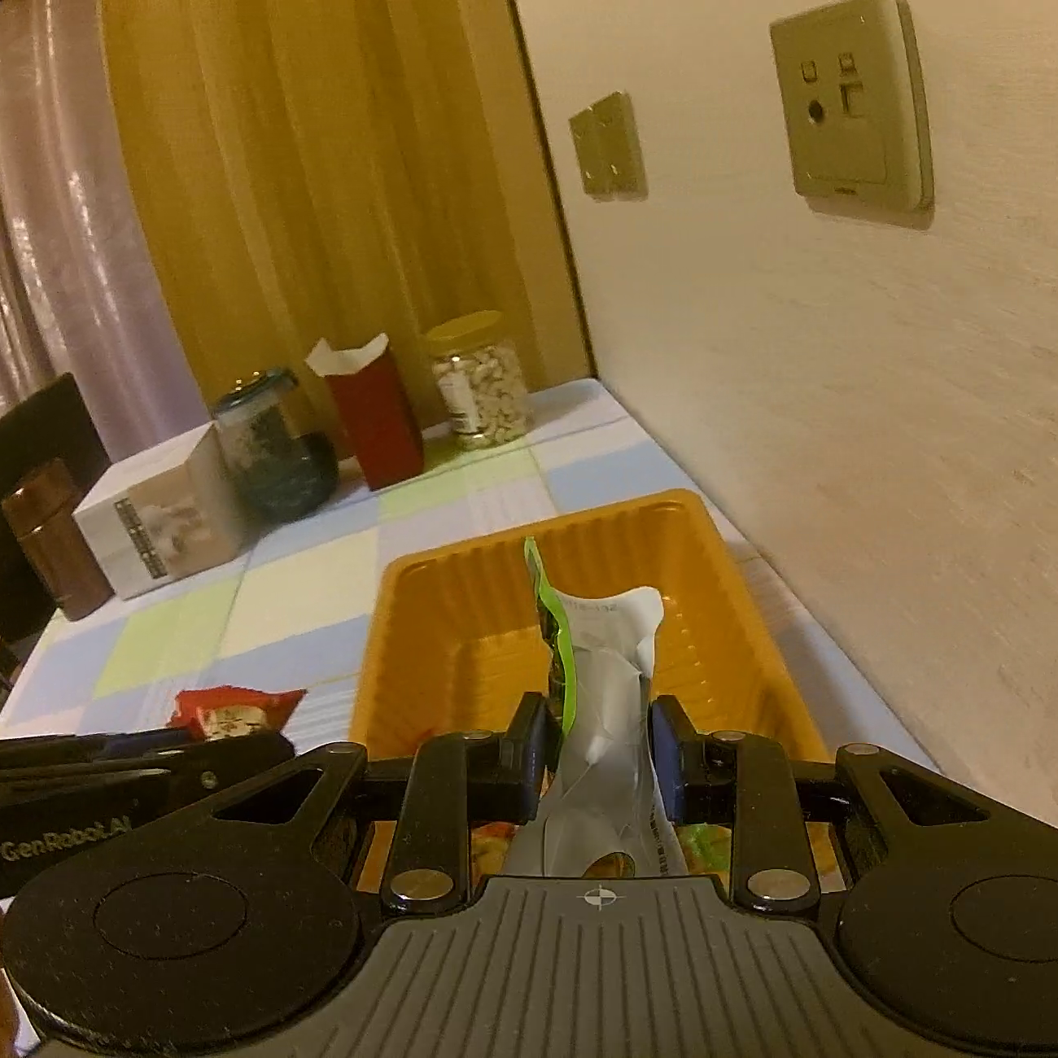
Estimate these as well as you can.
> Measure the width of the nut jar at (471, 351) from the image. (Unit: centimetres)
9.0
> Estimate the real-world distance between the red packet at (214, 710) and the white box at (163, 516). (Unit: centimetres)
53.6
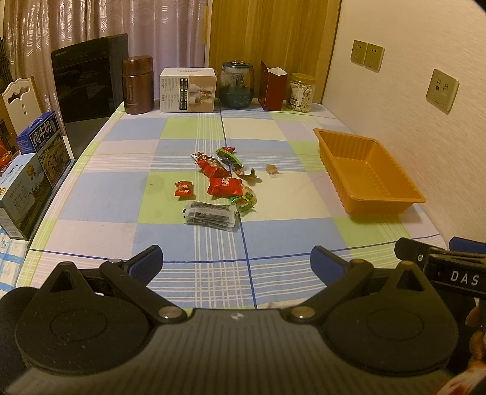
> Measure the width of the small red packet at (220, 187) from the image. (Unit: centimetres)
3.6
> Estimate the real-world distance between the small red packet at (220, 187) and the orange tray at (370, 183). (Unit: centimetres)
37.2
